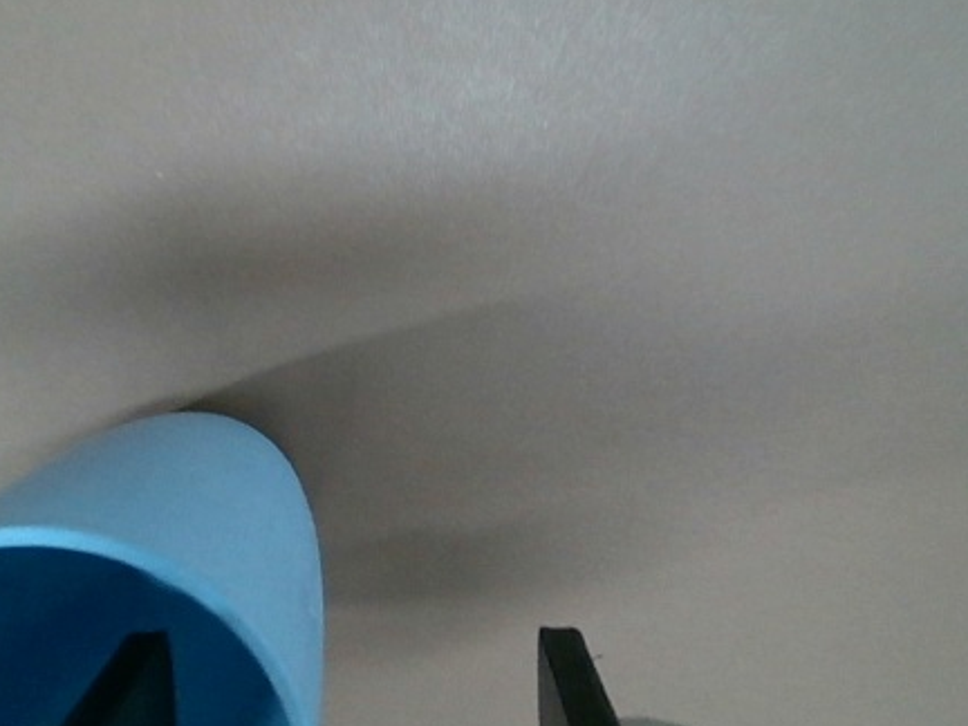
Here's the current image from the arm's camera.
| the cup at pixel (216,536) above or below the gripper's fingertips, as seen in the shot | above |
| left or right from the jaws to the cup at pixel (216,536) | left |
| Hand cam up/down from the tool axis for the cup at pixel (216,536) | up |
